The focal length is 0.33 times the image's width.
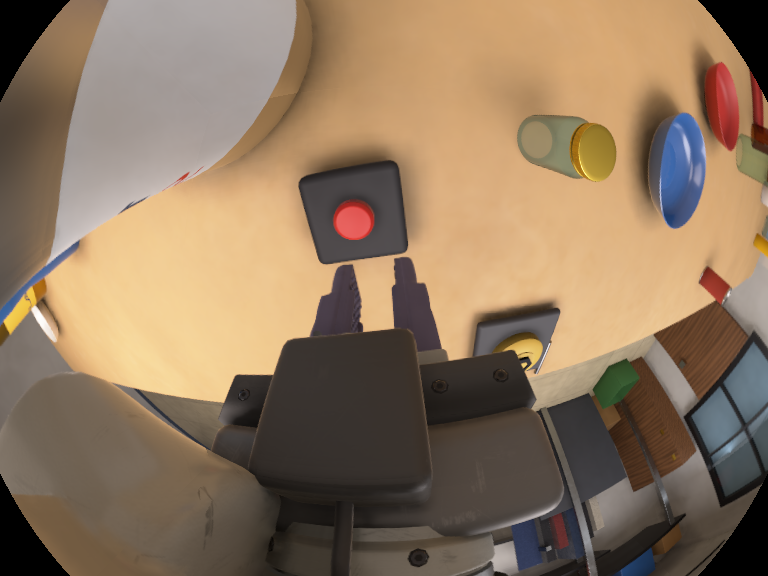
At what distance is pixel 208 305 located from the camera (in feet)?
1.048

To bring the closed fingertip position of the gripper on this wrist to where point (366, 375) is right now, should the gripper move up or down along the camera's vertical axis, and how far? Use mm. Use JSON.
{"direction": "down", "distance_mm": 21}

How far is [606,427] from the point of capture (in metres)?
2.021

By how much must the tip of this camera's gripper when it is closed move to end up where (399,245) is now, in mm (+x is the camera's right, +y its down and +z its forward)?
(19, -35, 83)

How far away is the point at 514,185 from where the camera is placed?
237mm

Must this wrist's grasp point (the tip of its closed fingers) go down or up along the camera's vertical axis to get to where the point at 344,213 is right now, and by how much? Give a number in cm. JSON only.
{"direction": "up", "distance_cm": 5.8}

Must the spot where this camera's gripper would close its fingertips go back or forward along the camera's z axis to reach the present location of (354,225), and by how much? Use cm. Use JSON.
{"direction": "forward", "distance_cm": 5.7}

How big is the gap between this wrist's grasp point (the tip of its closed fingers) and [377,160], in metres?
0.135

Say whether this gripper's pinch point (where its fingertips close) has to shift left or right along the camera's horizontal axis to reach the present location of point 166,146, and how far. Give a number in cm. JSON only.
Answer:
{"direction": "left", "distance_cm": 10.0}

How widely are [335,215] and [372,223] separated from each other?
3.3 cm

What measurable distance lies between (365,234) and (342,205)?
3.3 centimetres

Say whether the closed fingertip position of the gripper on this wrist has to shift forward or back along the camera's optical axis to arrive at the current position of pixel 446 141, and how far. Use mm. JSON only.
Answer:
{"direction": "forward", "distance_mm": 56}

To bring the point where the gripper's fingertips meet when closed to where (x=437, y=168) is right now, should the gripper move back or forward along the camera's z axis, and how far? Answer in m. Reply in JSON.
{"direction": "forward", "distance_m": 0.072}

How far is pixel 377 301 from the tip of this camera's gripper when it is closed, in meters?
0.164

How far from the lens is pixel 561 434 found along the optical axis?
2.036 meters

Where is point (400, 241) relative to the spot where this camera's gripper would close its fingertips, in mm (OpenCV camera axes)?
(20, -39, 81)

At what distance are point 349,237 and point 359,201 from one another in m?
0.033

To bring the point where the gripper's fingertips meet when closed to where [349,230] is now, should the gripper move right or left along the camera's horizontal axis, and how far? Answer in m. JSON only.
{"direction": "left", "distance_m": 0.026}

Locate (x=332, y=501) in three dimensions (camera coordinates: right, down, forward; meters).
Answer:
(-0.009, 0.039, 0.035)

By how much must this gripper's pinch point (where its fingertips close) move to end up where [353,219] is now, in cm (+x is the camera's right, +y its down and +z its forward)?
(-2.2, -5.3, 5.4)
